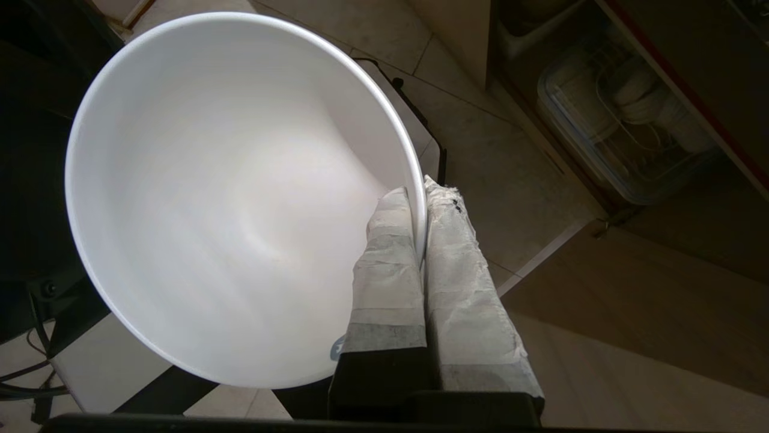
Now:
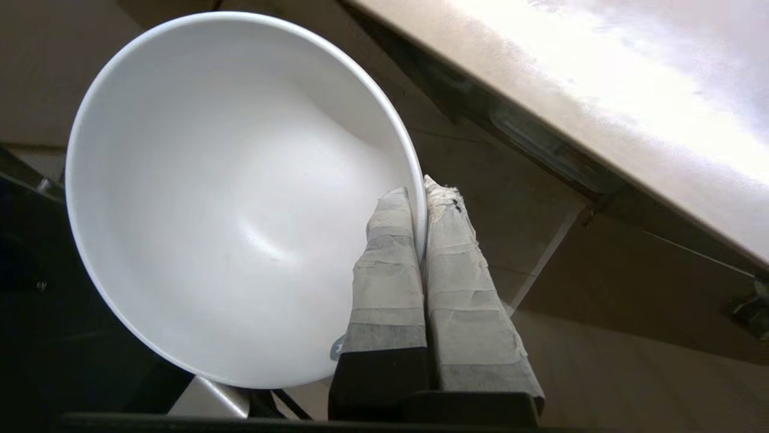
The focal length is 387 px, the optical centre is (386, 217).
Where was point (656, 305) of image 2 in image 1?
[701, 336]
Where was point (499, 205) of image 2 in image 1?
[505, 193]
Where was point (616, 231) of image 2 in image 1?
[638, 247]
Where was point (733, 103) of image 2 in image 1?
out of view
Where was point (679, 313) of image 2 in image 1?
[741, 351]
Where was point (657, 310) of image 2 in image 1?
[702, 341]
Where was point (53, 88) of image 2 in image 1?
out of view
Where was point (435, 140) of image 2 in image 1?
[457, 105]
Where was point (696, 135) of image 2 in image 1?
out of view
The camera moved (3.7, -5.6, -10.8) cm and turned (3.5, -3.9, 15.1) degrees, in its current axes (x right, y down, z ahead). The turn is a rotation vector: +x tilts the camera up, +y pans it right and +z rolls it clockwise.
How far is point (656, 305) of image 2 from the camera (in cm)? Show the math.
In image 1: (701, 336)
Lens distortion: small
With the camera's turn undone = (701, 336) rotated by (-3.5, 3.9, -15.1) degrees = (778, 273)
Disparity in x = 778 - 656 = 122 px
Pixels from centre = 778 - 386 = 392 px
Depth = (focal length · move right - pixels from centre · move ahead) / disparity = (387 · 3.7 - 392 · (-10.8)) / 122 = (1431.9 - (-4233.6)) / 122 = 5665.5 / 122 = 46.4 cm
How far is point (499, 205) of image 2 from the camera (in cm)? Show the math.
In image 1: (505, 193)
Lens distortion: small
With the camera's turn undone = (505, 193) rotated by (-3.5, 3.9, -15.1) degrees = (526, 182)
Disparity in x = 526 - 499 = 27 px
Pixels from centre = 526 - 386 = 140 px
Depth = (focal length · move right - pixels from centre · move ahead) / disparity = (387 · 3.7 - 140 · (-10.8)) / 27 = (1431.9 - (-1512)) / 27 = 2943.9 / 27 = 109.0 cm
